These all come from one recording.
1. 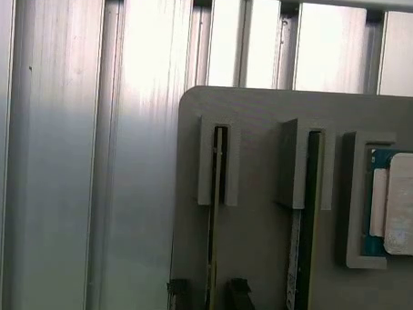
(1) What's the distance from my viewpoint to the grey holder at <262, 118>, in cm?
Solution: 16.1 cm
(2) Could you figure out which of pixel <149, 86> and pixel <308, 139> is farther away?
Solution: Pixel <149, 86>
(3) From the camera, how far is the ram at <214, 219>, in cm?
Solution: 13.8 cm
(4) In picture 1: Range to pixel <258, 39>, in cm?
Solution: 16.8 cm
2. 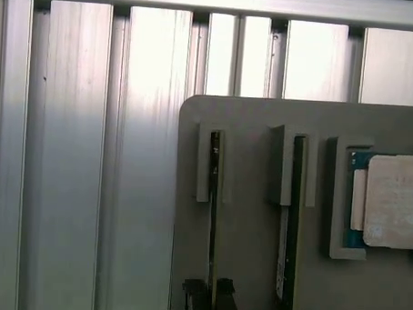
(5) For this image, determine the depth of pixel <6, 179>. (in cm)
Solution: 17.6 cm
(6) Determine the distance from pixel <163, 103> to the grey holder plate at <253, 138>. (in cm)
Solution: 4.8 cm
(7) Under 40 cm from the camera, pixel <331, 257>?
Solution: Yes
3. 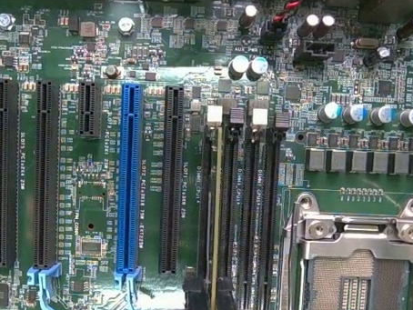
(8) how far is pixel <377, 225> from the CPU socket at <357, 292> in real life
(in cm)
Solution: 3.6 cm
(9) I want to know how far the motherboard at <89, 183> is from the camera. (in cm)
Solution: 17.6 cm
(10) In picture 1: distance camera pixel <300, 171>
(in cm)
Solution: 14.0 cm
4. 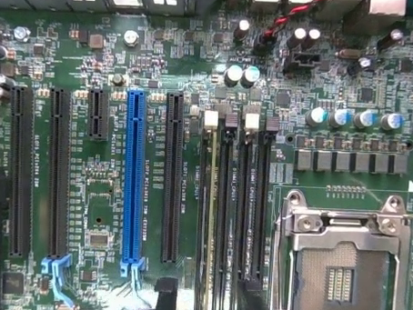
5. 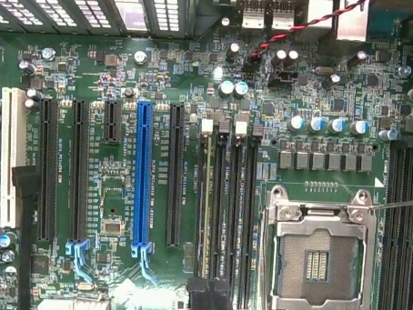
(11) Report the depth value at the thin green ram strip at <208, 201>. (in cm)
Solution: 23.2 cm
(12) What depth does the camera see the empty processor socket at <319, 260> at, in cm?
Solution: 23.7 cm
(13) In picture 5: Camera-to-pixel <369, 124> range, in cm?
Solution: 24.1 cm
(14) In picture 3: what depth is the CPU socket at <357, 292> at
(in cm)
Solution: 18.1 cm
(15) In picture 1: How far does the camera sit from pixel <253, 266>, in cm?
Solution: 15.9 cm
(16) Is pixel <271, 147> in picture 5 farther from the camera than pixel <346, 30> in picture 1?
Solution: Yes
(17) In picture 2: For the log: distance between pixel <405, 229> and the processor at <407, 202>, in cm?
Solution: 1.3 cm
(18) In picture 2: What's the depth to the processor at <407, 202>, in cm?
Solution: 16.8 cm
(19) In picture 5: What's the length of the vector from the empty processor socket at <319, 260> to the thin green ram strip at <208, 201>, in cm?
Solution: 8.3 cm
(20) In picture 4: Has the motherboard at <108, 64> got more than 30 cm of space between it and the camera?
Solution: No
